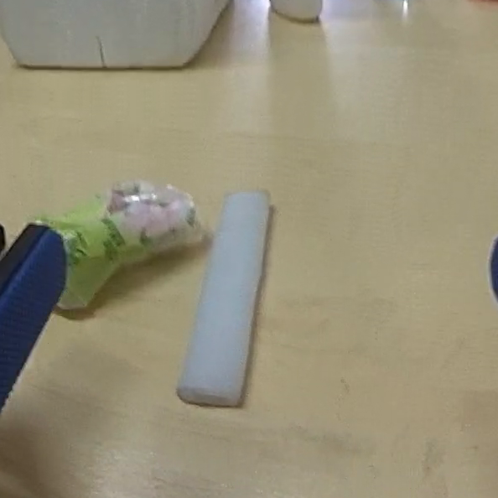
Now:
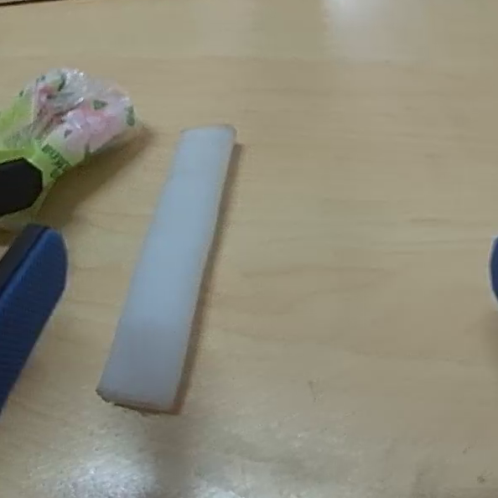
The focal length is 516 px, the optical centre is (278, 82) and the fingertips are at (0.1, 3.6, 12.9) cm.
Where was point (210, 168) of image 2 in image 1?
[252, 224]
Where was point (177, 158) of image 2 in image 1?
[224, 216]
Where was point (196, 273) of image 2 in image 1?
[248, 304]
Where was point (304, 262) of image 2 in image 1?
[333, 297]
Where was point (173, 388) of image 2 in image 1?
[238, 388]
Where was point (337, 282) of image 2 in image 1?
[359, 311]
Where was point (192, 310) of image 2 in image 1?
[247, 331]
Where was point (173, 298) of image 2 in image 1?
[231, 321]
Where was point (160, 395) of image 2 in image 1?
[229, 392]
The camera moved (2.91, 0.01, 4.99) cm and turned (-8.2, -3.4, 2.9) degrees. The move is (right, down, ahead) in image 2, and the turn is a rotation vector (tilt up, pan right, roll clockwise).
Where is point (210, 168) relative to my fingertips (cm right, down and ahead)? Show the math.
Same point in image 1: (252, 224)
Lens distortion: small
With the camera's turn undone = (252, 224) rotated by (8.2, 3.4, -2.9) degrees = (288, 147)
Parallax in x = 288 - 210 = 78 px
Pixels from centre = 288 - 278 = 10 px
Depth = (focal length * move right - pixels from centre * move ahead) / parallax = (516 * 2.91 - 10 * 4.99) / 78 = (1501.56 - 49.9) / 78 = 1451.66 / 78 = 18.6 cm
Right of the camera = (x - centre x) * depth / focal length = (210 - 278) * 18.6 / 516 = -2.5 cm
Down from the camera = (y - centre y) * depth / focal length = (168 - 82) * 18.6 / 516 = 3.1 cm
Offset = (right, down, depth) - fingertips = (-2.5, 3.1, 18.6) - (0.1, 3.6, 12.9) = (-2.6, -0.5, 5.7) cm
Would closing now pinch that exact spot? no
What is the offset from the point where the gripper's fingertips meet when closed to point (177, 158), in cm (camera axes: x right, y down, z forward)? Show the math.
Same point in image 1: (224, 216)
Lens distortion: small
With the camera's turn undone = (224, 216) rotated by (8.2, 3.4, -2.9) degrees = (261, 141)
Parallax in x = 261 - 177 = 84 px
Pixels from centre = 261 - 278 = -17 px
Depth = (focal length * move right - pixels from centre * move ahead) / parallax = (516 * 2.91 - (-17) * 4.99) / 84 = (1501.56 - (-84.83)) / 84 = 1586.39 / 84 = 18.9 cm
Right of the camera = (x - centre x) * depth / focal length = (177 - 278) * 18.9 / 516 = -3.7 cm
Down from the camera = (y - centre y) * depth / focal length = (158 - 82) * 18.9 / 516 = 2.8 cm
Offset = (right, down, depth) - fingertips = (-3.7, 2.8, 18.9) - (0.1, 3.6, 12.9) = (-3.8, -0.8, 6.0) cm
Would closing now pinch that exact spot? no
